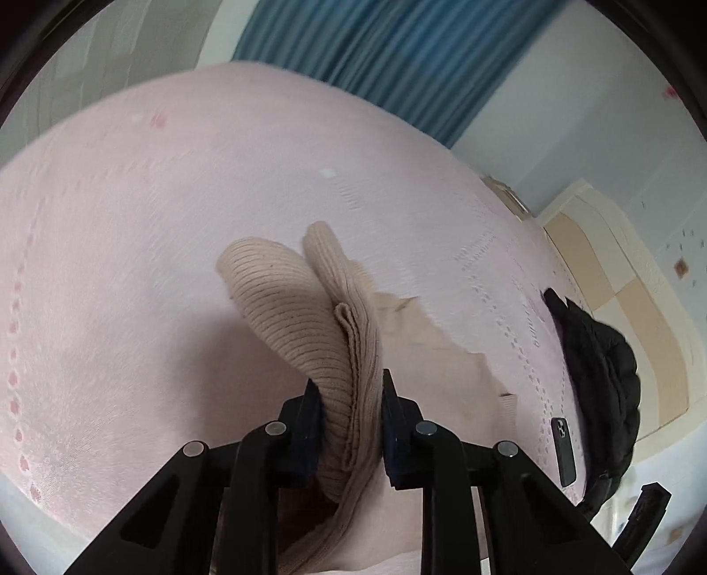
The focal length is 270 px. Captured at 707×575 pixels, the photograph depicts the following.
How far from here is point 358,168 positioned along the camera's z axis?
51.3 cm

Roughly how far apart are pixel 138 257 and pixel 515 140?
2.433 m

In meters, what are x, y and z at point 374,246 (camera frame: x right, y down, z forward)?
(0.035, -0.085, 0.375)

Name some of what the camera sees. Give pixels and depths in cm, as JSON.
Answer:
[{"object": "beige knit garment", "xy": [300, 309], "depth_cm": 11.8}]

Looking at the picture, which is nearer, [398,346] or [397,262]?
[398,346]

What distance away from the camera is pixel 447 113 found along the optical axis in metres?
1.509

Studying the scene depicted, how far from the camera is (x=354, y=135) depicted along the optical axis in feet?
2.127

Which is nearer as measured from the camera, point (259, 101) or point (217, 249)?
point (217, 249)

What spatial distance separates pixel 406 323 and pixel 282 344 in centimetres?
21.2

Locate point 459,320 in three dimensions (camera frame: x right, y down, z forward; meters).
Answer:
(0.160, 0.021, 0.374)

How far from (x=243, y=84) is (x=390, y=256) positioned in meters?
0.781

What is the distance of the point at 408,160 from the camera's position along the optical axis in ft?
2.408

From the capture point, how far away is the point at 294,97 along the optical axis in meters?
0.671

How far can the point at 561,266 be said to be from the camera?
1203 mm

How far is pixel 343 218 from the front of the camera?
381 mm

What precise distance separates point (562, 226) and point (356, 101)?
1432 millimetres

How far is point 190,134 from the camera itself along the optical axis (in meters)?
0.340

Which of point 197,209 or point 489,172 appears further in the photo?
point 489,172
